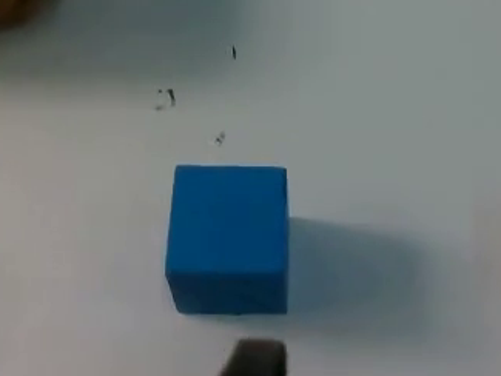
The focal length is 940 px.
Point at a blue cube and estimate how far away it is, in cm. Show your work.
Position in the image: (228, 214)
Edges: (226, 167), (226, 313)
Apparent size = 313 − 167 = 146 px
Actual size ≈ 6.7 cm
Distance from the camera = focal length × actual size ÷ apparent size = 940 × 6.7 ÷ 146 = 43.1 cm
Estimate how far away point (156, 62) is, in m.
0.503
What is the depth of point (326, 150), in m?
0.474
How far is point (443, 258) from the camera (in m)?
0.442
